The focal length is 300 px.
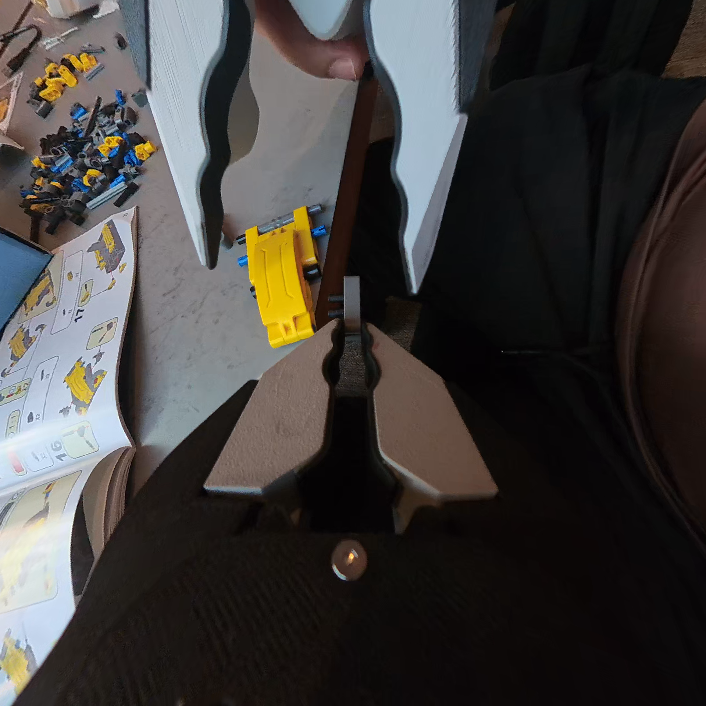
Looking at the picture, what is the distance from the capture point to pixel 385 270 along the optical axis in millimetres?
322

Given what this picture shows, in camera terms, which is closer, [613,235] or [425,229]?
[425,229]

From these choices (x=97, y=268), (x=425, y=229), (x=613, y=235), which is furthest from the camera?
(x=97, y=268)

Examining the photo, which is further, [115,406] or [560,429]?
[560,429]

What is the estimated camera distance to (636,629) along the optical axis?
0.162 meters

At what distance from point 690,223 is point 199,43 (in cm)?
24.1

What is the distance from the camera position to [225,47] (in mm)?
95

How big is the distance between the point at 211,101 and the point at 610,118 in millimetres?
264

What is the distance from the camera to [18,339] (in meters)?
0.216

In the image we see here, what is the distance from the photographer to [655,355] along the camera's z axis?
0.530 ft

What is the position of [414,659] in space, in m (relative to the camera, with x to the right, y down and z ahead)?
(0.008, 0.041, 0.040)

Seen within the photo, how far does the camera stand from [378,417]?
8.2 centimetres

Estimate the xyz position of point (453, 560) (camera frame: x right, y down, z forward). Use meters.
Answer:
(0.017, 0.035, 0.050)

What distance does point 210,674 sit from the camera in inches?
1.53

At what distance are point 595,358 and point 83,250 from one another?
377 mm

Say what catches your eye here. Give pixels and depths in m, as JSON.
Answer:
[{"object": "open instruction booklet", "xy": [57, 343], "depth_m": 0.198}, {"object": "yellow brick assembly", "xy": [282, 282], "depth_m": 0.147}, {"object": "grey table", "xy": [191, 343], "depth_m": 0.174}, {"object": "small grey beam", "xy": [351, 304], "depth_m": 0.141}]

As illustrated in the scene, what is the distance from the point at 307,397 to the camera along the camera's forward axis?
0.089 m

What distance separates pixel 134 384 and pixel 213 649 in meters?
0.178
